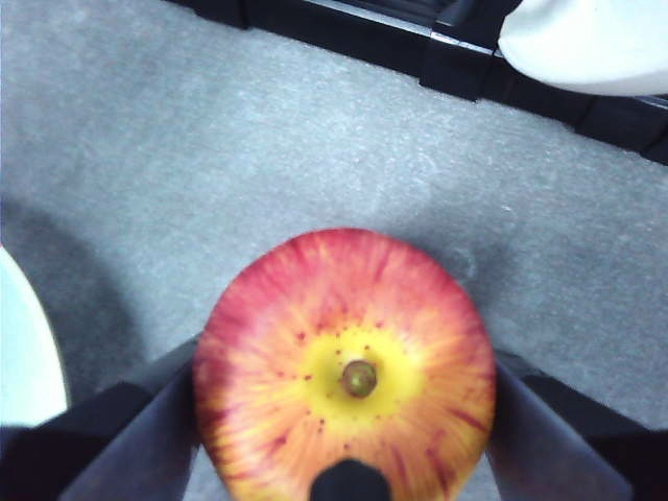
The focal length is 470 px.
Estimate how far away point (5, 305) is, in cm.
15.1
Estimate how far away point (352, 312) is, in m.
0.096
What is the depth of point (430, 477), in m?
0.087
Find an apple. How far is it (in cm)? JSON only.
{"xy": [344, 349], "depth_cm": 9.4}
